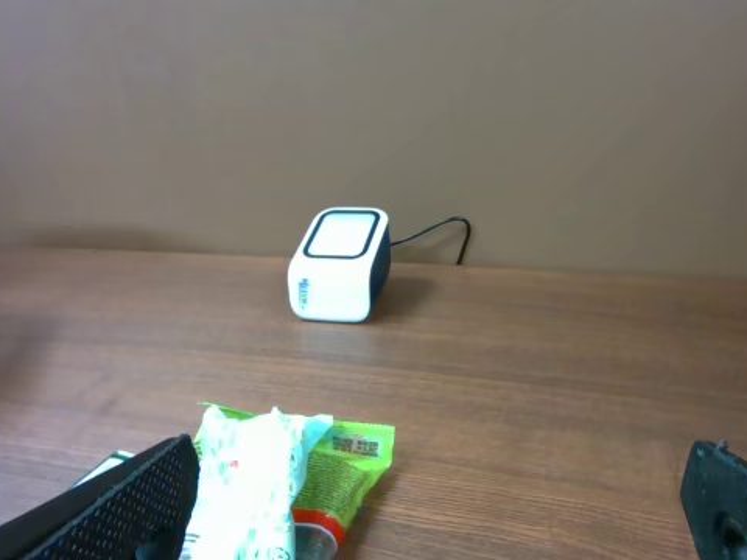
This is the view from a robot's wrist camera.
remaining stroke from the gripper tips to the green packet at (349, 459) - 17 cm.
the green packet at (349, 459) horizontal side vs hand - Left.
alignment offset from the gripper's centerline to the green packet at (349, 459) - Left by 6 cm / down by 17 cm.
